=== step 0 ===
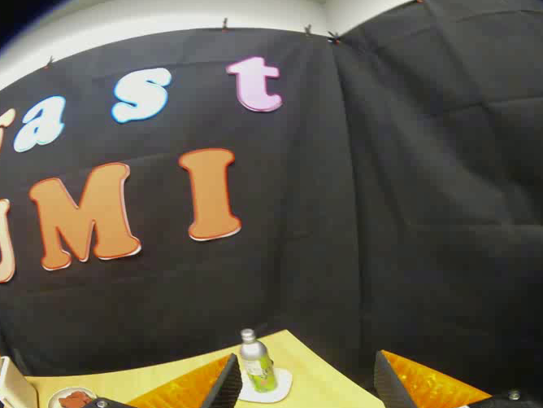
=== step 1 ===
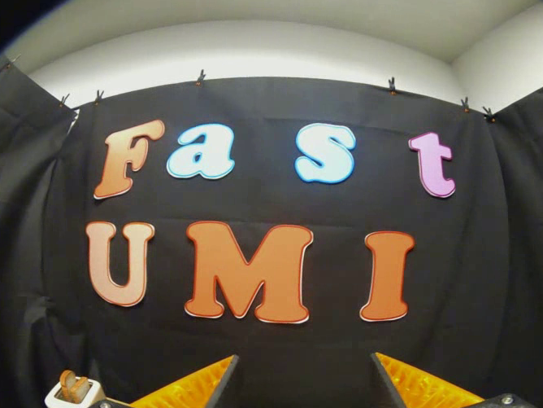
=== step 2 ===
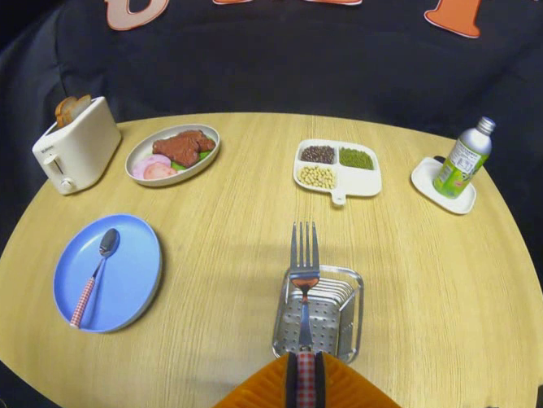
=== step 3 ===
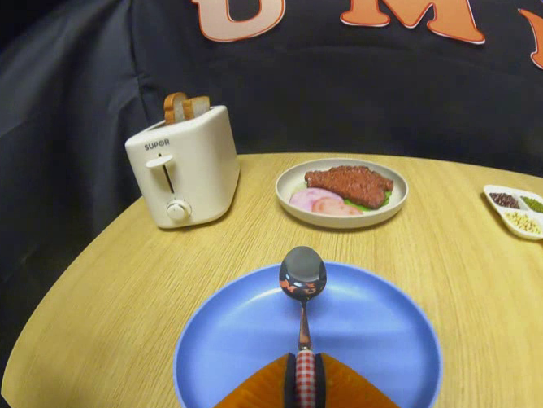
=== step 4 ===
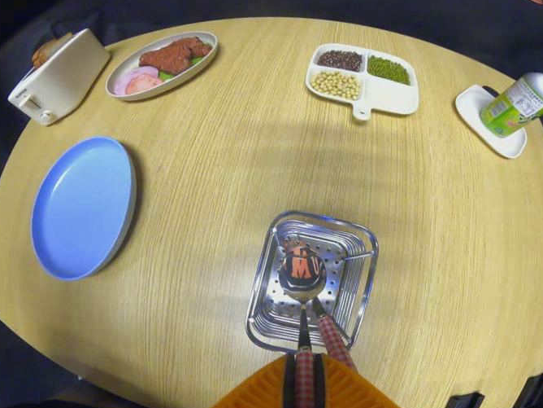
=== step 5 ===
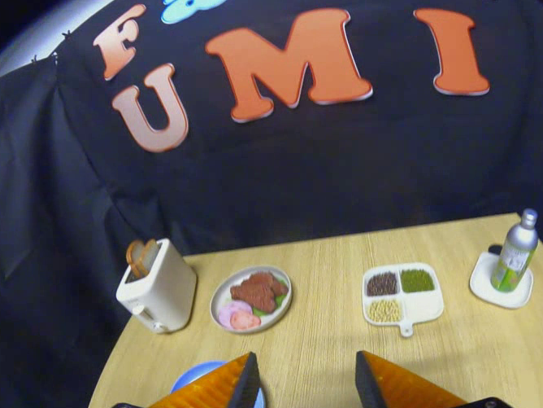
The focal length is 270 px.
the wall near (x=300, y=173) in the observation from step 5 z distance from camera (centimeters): 72
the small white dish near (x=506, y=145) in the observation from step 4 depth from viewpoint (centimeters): 29
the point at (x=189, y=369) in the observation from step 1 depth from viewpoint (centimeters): 62
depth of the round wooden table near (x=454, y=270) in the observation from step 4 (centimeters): 24
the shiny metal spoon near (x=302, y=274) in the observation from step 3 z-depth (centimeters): 18
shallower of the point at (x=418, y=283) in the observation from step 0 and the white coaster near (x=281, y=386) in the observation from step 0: white coaster near (x=281, y=386) in the observation from step 0
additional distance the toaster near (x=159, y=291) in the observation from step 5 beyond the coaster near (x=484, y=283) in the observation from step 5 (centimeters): 13
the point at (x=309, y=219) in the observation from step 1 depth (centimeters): 76
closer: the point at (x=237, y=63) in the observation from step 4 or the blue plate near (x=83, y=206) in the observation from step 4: blue plate near (x=83, y=206) in the observation from step 4
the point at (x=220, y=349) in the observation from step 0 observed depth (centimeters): 75
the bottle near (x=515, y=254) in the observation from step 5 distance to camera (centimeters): 30
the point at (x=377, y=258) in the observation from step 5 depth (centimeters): 58
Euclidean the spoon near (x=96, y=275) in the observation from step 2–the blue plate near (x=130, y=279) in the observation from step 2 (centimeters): 7
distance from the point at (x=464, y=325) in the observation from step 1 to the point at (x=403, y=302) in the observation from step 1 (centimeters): 28
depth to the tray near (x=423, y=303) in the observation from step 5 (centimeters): 40
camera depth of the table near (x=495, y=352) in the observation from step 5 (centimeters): 25
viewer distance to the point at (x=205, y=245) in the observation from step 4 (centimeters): 27
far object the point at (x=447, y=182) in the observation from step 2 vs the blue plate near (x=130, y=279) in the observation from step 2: point at (x=447, y=182) in the observation from step 2
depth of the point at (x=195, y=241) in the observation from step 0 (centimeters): 77
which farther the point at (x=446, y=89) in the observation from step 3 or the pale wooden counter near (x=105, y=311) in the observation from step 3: point at (x=446, y=89) in the observation from step 3
